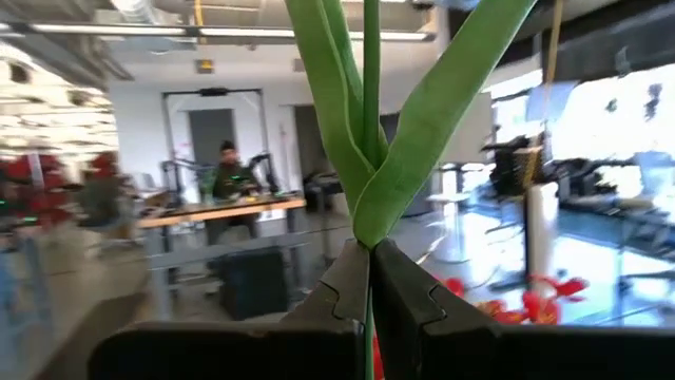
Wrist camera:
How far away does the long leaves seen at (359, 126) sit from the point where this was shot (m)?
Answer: It's about 0.106 m away.
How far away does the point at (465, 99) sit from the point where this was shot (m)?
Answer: It's about 0.095 m away.
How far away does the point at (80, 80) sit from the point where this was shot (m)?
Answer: It's about 3.777 m away.
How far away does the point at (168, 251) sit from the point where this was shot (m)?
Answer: It's about 2.726 m away.
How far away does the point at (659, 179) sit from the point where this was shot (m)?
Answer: It's about 2.590 m away.
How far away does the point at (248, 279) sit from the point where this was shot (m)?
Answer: It's about 2.672 m away.
